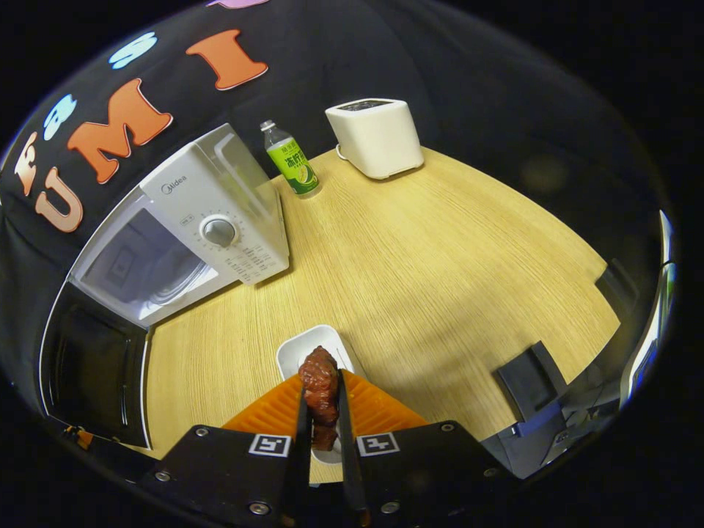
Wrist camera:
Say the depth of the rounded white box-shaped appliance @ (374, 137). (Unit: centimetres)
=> 31.7 cm
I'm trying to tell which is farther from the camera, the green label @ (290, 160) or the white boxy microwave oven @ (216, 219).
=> The green label
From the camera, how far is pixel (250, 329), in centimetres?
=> 27.9 cm
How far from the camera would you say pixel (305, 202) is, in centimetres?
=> 43.3 cm
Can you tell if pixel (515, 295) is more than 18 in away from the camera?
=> No
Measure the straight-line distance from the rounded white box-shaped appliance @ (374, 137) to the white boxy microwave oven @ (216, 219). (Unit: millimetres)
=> 271 mm
